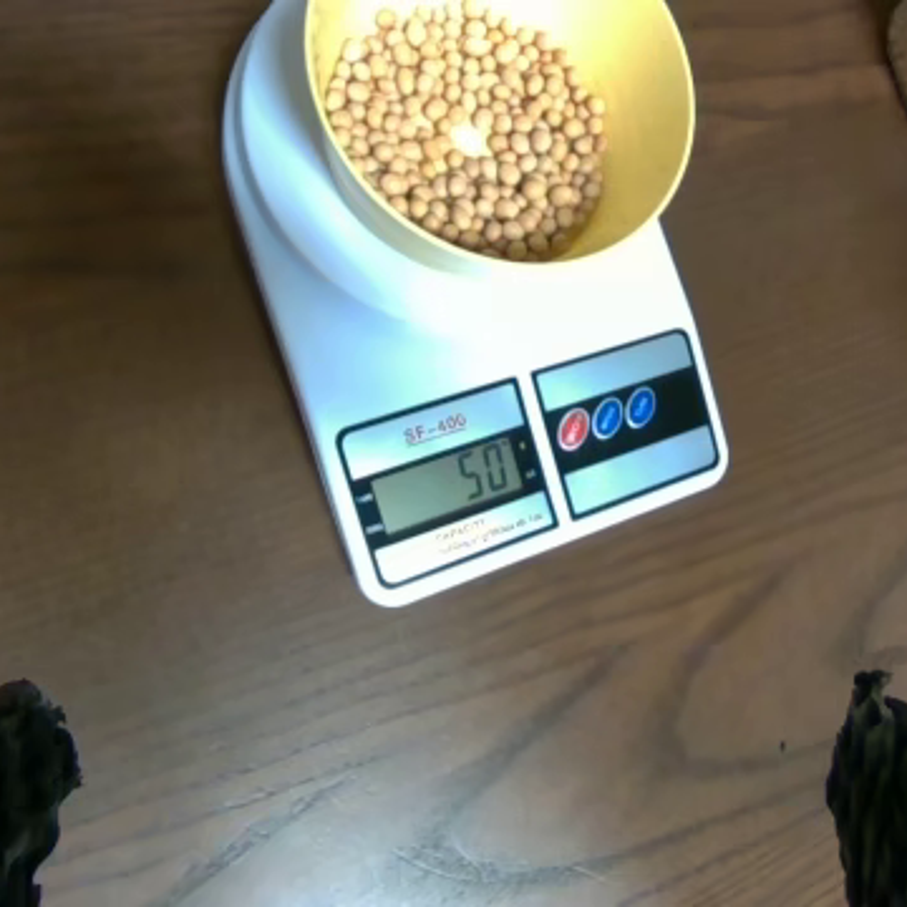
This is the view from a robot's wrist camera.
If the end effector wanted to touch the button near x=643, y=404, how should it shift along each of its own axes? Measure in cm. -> right 6.9, down 4.5 and forward 21.1
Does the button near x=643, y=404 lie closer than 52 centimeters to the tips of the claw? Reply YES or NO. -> YES
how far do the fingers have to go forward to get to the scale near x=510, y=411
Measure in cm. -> 19.3
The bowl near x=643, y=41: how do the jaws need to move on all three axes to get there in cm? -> right 6.0, up 7.6 and forward 22.3
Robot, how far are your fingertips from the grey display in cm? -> 18.7
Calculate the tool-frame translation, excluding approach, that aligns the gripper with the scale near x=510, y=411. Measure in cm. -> right 1.8 and down 4.0
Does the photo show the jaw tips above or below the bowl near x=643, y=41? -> below
